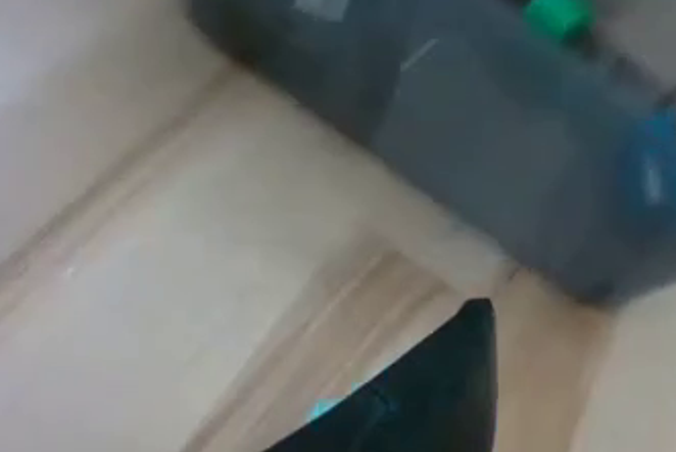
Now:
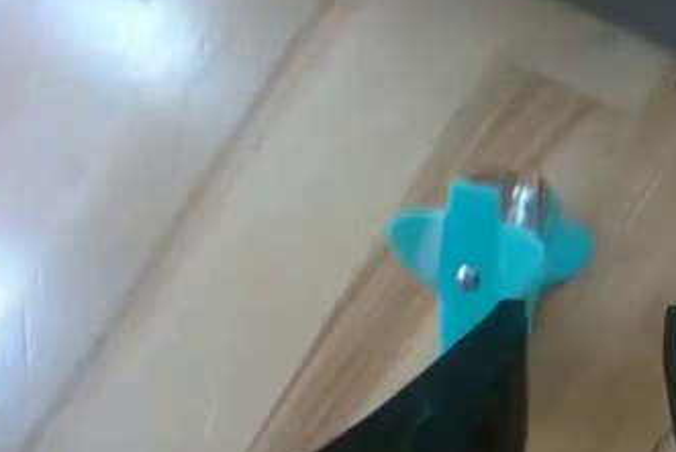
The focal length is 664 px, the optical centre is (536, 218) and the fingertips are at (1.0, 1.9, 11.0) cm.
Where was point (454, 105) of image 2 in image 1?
[314, 265]
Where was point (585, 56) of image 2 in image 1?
[435, 241]
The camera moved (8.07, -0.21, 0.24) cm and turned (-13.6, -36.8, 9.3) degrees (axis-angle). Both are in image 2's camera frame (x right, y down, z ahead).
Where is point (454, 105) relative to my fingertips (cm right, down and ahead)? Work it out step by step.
Match in image 1: (314, 265)
Lens distortion: small
With the camera's turn undone = (314, 265) rotated by (13.6, 36.8, -9.3) degrees = (753, 101)
Parallax in x = 753 − 454 = 299 px
Pixels from centre = 753 − 536 = 217 px
Depth = (focal length × move right − pixels from centre × move ahead) ÷ parallax = (664 × 8.07 − 217 × 0.24) ÷ 299 = (5358.48 − 52.08) ÷ 299 = 5306.4 ÷ 299 = 17.7 cm
Right of the camera = (x − centre x) × depth ÷ focal length = (454 − 536) × 17.7 ÷ 664 = -2.2 cm
Down from the camera = (y − centre y) × depth ÷ focal length = (105 − 218) × 17.7 ÷ 664 = -3.0 cm
From the fingertips = (right, down, depth) − fingertips = (-2.2, -3.0, 17.7) − (1.0, 1.9, 11.0) = (-3.2, -4.9, 6.7) cm
Between the fingers? no
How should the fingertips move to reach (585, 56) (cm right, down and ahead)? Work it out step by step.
Match in image 1: (435, 241)
Lens distortion: small
With the camera's turn undone = (435, 241) rotated by (13.6, 36.8, -9.3) degrees = (885, 48)
Parallax in x = 885 − 585 = 300 px
Pixels from centre = 885 − 536 = 349 px
Depth = (focal length × move right − pixels from centre × move ahead) ÷ parallax = (664 × 8.07 − 349 × 0.24) ÷ 300 = (5358.48 − 83.76) ÷ 300 = 5274.72 ÷ 300 = 17.6 cm
Right of the camera = (x − centre x) × depth ÷ focal length = (585 − 536) × 17.6 ÷ 664 = 1.3 cm
Down from the camera = (y − centre y) × depth ÷ focal length = (56 − 218) × 17.6 ÷ 664 = -4.3 cm
From the fingertips = (right, down, depth) − fingertips = (1.3, -4.3, 17.6) − (1.0, 1.9, 11.0) = (0.3, -6.2, 6.6) cm
Between the fingers? no
